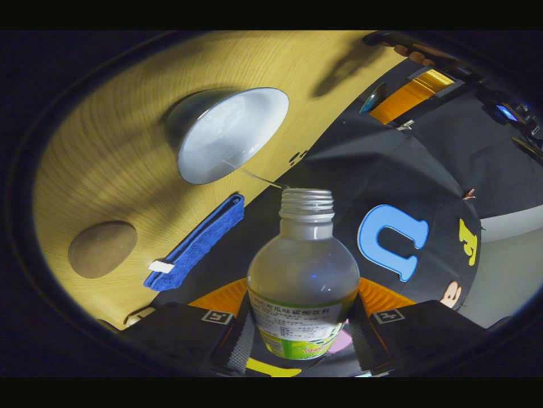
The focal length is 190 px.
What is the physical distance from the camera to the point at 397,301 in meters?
0.07

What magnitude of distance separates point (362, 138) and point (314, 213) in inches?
22.77

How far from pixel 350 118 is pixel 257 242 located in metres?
0.58

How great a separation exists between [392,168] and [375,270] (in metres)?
0.39

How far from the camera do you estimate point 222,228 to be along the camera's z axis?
1.415 ft

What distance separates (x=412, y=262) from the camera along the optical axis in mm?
451

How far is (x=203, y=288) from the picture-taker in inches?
18.19

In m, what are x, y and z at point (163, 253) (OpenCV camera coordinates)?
(-0.187, 0.089, 0.255)

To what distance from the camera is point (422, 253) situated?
1.496ft

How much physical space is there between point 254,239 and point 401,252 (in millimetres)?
499

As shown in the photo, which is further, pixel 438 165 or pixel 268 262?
pixel 438 165

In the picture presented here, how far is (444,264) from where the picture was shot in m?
0.41

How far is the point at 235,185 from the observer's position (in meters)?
0.35

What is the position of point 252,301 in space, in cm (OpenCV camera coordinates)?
(-1.4, 6.5, 9.2)

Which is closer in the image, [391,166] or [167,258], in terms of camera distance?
[167,258]

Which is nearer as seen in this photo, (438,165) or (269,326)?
(269,326)

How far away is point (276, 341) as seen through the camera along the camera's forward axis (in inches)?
3.50

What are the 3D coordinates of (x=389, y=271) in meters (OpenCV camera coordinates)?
(0.384, 0.258, 0.462)

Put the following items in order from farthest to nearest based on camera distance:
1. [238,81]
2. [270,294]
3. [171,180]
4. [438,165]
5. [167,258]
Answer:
[438,165] → [167,258] → [171,180] → [238,81] → [270,294]

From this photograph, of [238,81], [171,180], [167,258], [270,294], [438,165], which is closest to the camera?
[270,294]

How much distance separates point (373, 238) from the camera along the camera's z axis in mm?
499

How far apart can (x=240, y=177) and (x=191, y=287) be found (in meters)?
0.41

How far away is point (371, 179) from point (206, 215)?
0.49m
